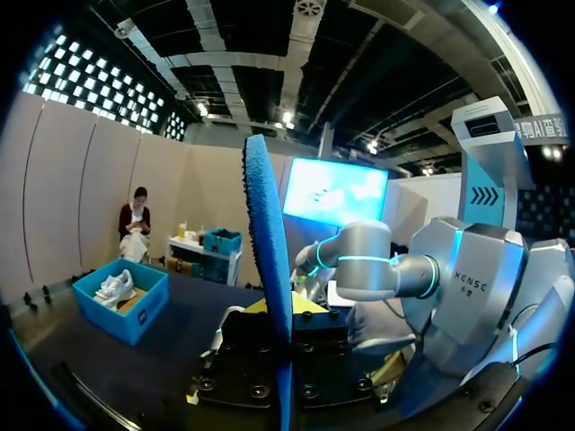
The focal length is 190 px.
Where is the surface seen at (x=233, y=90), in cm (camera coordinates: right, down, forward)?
(-160.7, -393.1, 463.9)

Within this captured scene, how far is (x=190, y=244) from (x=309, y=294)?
1.524 m

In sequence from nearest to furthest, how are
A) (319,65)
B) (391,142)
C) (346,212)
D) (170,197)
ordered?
(346,212) → (170,197) → (319,65) → (391,142)

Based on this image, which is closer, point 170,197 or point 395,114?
point 170,197

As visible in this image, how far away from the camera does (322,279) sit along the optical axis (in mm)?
716

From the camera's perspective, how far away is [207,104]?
564.5cm

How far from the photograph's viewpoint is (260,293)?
3.519 ft

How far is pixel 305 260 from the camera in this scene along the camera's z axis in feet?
2.330

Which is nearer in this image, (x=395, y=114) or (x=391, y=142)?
(x=395, y=114)

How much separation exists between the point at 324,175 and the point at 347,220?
51.6 centimetres

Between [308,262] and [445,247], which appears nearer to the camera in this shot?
[445,247]

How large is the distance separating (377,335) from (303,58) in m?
4.764

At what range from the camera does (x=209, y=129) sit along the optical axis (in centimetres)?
667.4

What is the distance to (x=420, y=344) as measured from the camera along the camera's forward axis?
416mm

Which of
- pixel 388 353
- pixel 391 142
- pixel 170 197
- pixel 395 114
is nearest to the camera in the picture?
pixel 388 353

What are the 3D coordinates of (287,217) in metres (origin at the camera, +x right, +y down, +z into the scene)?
(0.011, -0.023, 2.283)

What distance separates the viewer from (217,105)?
572.6 centimetres

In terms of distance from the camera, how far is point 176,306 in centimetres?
70.0

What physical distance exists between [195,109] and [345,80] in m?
5.493

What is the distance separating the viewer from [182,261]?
1.743 meters

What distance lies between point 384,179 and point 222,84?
17.434ft

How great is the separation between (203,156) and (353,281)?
2692mm

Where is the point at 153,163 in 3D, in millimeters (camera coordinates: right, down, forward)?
(-1822, -766, 2062)
